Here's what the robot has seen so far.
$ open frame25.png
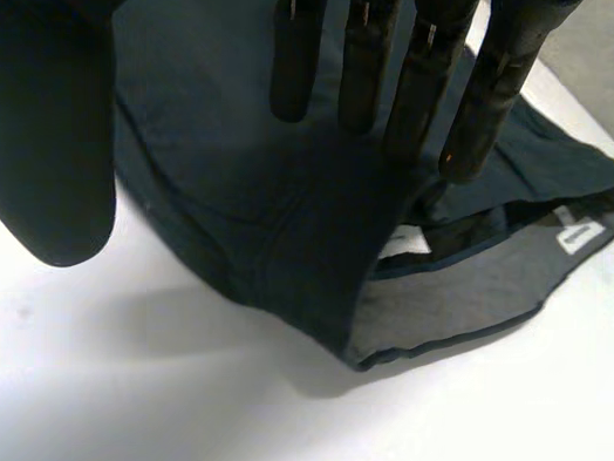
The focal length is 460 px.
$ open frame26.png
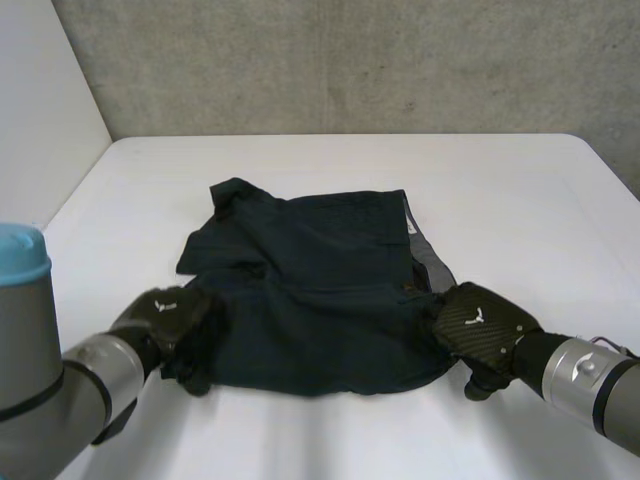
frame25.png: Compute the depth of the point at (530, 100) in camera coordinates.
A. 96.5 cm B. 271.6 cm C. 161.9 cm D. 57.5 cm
D
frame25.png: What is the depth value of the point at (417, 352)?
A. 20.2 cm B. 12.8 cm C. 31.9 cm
A
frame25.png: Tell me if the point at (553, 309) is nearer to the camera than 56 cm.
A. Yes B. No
A
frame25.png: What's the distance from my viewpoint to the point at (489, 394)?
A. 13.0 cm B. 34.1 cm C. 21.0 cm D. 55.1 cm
C
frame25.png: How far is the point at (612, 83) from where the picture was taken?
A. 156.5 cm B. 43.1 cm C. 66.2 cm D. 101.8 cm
C
